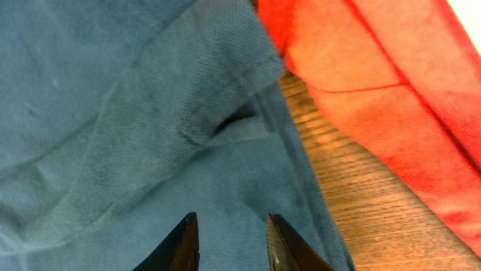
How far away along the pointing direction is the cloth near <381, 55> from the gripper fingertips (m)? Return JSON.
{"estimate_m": 0.011}
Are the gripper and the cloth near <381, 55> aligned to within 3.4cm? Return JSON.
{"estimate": false}
